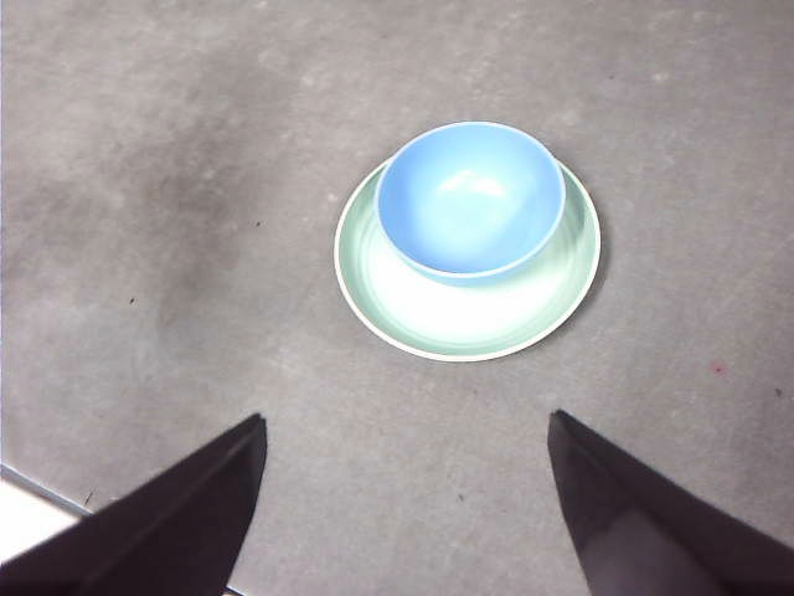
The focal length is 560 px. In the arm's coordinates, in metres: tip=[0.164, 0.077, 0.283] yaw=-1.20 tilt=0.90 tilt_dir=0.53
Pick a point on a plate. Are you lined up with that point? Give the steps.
Plate: pixel (459, 311)
Spot straight below the gripper: (490, 551)
Offset right in the image ≈ -0.010 m
Offset up in the image ≈ 0.165 m
Image right, in the arm's axes = (cos(yaw), sin(yaw)) = (cos(-1.20), sin(-1.20)) = (0.362, -0.932)
Image up, in the arm's axes = (-sin(yaw), cos(yaw)) = (0.932, 0.362)
Move = offset right × image right + offset up × image up = -0.010 × (0.362, -0.932) + 0.165 × (0.932, 0.362) = (0.150, 0.069) m
Goal = tip + move = (0.164, 0.077) + (0.150, 0.069) = (0.314, 0.146) m
Distance to move = √(0.150² + 0.069²) = 0.165 m
Lined up (within 0.02 m)? 0.165 ≥ 0.02, so no
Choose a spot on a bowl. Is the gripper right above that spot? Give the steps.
Bowl: pixel (469, 196)
Spot straight below the gripper: (490, 551)
Offset right in the image ≈ 0.003 m
Offset up in the image ≈ 0.269 m
Image right, in the arm's axes = (cos(yaw), sin(yaw)) = (cos(-1.20), sin(-1.20)) = (0.362, -0.932)
Image up, in the arm's axes = (-sin(yaw), cos(yaw)) = (0.932, 0.362)
Move = offset right × image right + offset up × image up = 0.003 × (0.362, -0.932) + 0.269 × (0.932, 0.362) = (0.252, 0.095) m
Goal = tip + move = (0.164, 0.077) + (0.252, 0.095) = (0.416, 0.172) m
Distance to move = √(0.252² + 0.095²) = 0.269 m
Lined up (within 0.02 m)? 0.269 ≥ 0.02, so no
